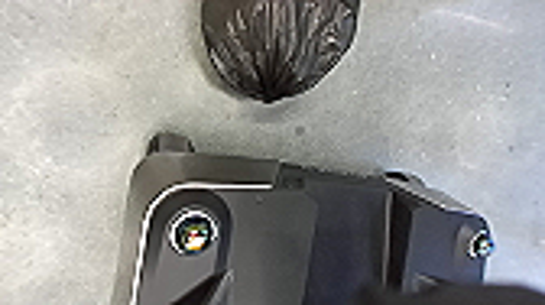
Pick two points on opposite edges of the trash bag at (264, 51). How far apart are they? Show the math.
Physical span ≈ 22.6 cm
Endpoints: (209, 51), (342, 51)
Span in pixels = 342 - 209 = 133 px
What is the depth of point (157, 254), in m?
0.334
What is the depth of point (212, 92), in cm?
60.3
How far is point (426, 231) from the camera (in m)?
0.520
